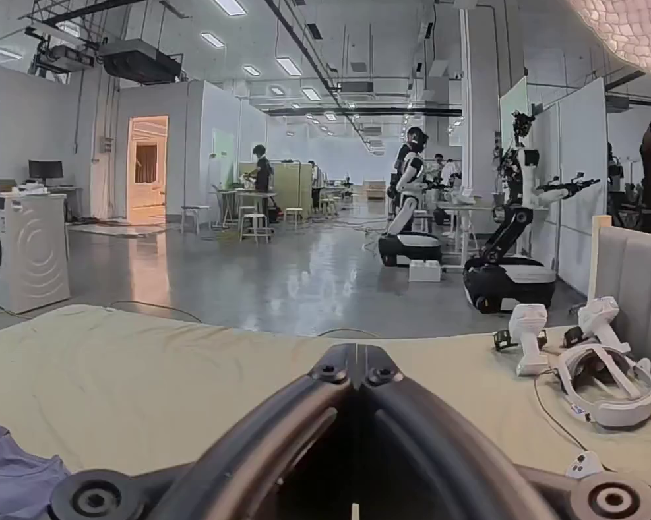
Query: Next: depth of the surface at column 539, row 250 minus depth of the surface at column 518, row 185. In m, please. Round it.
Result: Approximately 1.2m.
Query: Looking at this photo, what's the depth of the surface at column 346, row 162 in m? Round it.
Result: Approximately 7.6m.
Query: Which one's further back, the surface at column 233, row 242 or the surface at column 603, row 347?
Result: The surface at column 233, row 242.
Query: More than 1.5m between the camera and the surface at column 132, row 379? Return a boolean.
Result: False
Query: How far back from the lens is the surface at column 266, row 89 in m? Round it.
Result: Approximately 7.6m.
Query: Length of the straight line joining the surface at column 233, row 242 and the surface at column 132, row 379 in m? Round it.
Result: Approximately 5.0m.
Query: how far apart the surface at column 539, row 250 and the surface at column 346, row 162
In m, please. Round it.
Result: Approximately 4.8m.
